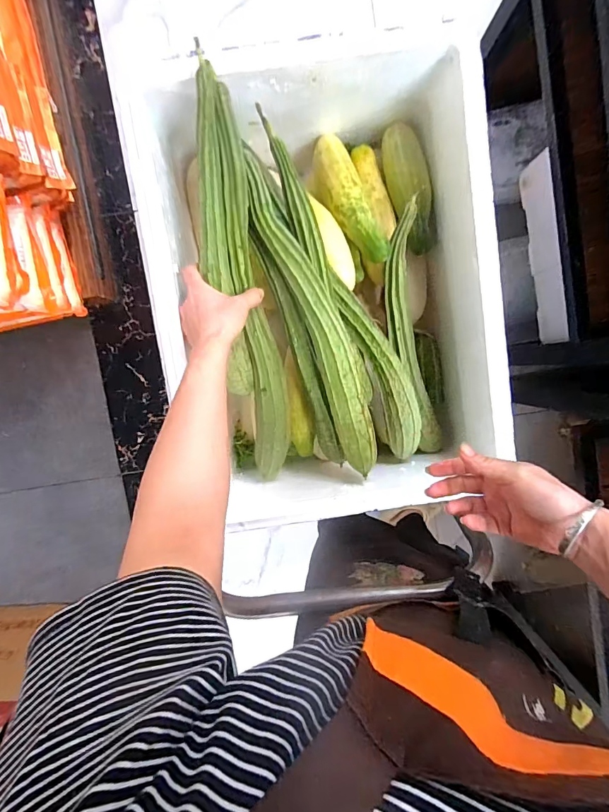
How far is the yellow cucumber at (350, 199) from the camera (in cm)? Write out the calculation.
Opposite edges: (321, 136), (379, 264)
Real size ~ 21.5 cm
Size in pixels = sqrt((379 - 321)**2 + (264 - 136)**2) = 141 px
Focal length ~ 410 px
Distance from the camera = focal length * real size / size in pixels = 410 * 21.5 / 141 = 62.5 cm
